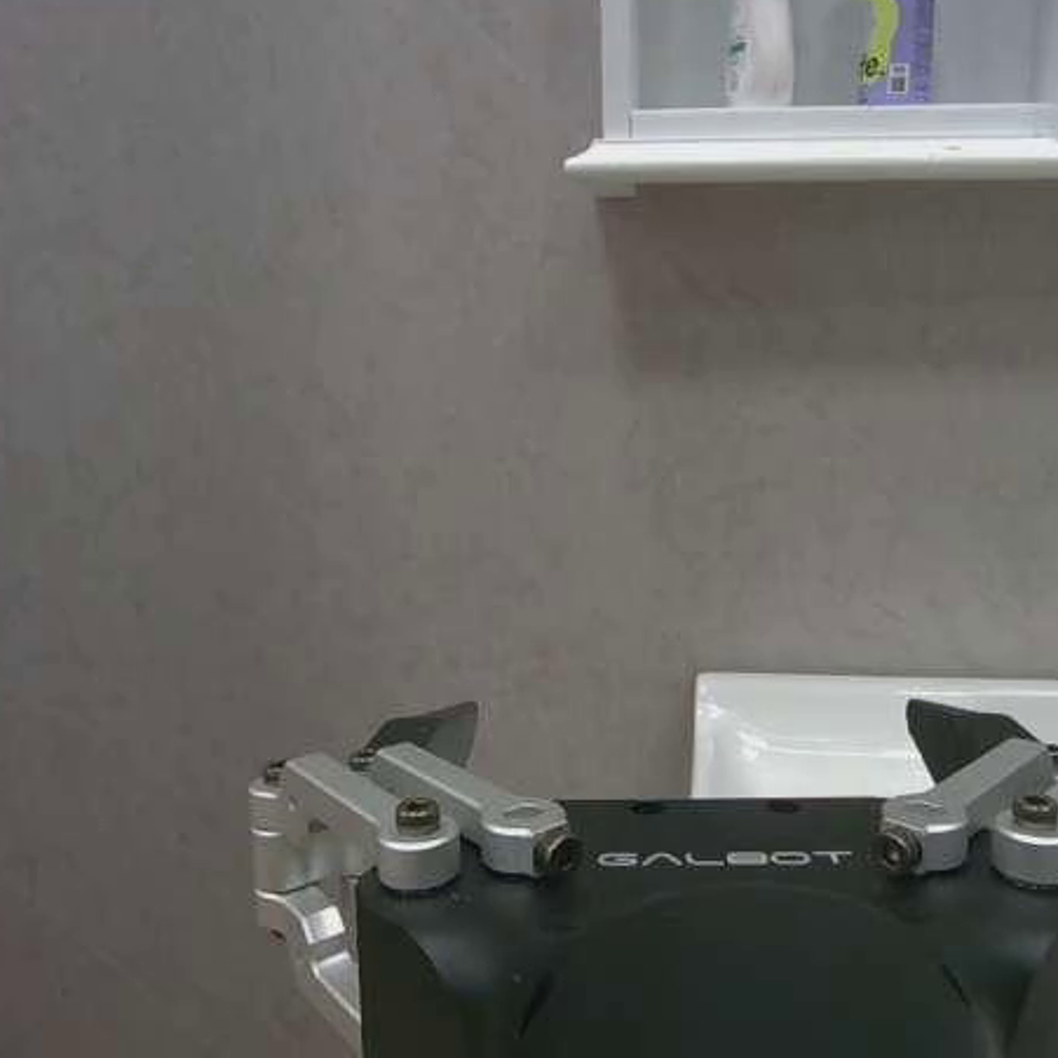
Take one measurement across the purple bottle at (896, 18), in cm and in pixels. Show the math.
Real span: about 3.7 cm
Edges: (870, 18), (931, 19)
Apparent span = sqrt((931 - 870)^2 + (19 - 18)^2) = 61 px
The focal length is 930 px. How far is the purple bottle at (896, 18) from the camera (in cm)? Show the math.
Depth = focal length * real span / apparent span = 930 * 3.7 / 61 = 56.4 cm
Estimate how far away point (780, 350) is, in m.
0.68
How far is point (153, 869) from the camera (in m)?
0.84
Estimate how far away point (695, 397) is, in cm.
69.5
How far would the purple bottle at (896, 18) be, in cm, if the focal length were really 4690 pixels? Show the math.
Depth = focal length * real span / apparent span = 4690 * 3.7 / 61 = 284.5 cm
